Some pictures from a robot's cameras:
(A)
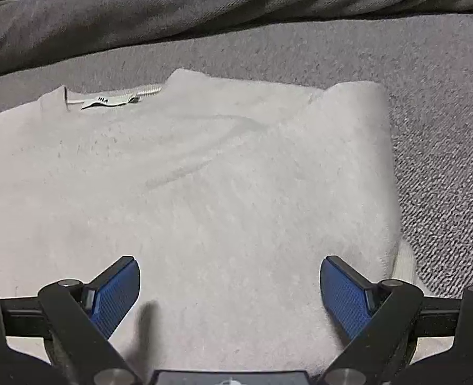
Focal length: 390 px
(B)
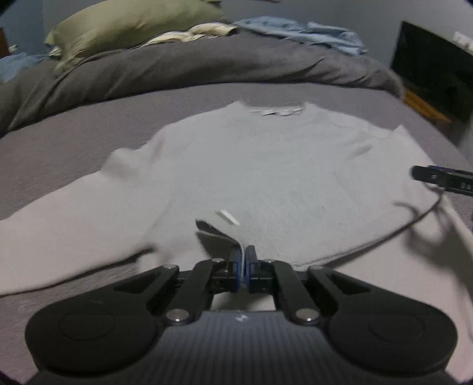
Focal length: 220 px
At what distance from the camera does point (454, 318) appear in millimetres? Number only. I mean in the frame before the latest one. 82
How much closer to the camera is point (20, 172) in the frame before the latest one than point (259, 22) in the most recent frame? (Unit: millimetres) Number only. 560
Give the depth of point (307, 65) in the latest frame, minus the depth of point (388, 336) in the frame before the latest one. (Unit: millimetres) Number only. 518
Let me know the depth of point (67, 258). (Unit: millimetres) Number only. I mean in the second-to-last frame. 214
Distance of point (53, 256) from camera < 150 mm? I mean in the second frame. no
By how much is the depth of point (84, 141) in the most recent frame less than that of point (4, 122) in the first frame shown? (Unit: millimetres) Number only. 56
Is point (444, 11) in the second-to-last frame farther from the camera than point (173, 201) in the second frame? yes
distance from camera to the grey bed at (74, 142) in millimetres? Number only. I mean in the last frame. 363
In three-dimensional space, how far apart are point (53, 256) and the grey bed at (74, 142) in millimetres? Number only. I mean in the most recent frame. 278
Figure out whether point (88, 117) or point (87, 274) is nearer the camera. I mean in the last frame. point (87, 274)
